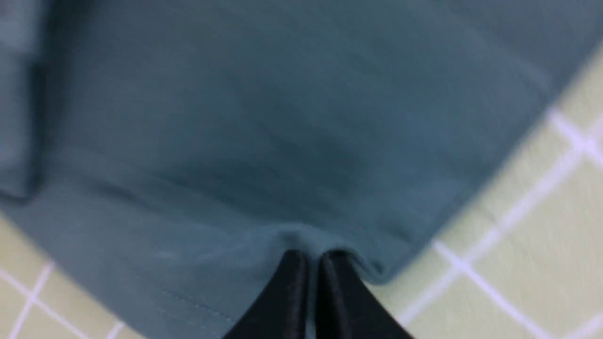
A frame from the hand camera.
Please identify which of the surface at (445,285) and the surface at (502,129) is nearest the camera. Answer in a sentence. -> Pretty sure it's the surface at (502,129).
Check whether the distance from the camera to the surface at (540,259) is below 30 cm. -> Yes
How far do you reckon the surface at (202,68) is from the surface at (502,129)? Answer in a sentence. -> I get 9 cm.
What's the camera's distance to the surface at (515,165)? Tell me briefly. -> 12 cm, roughly.
Give me the range from the camera to the surface at (202,68). Answer in a sentence. -> I'd estimate 14 cm.
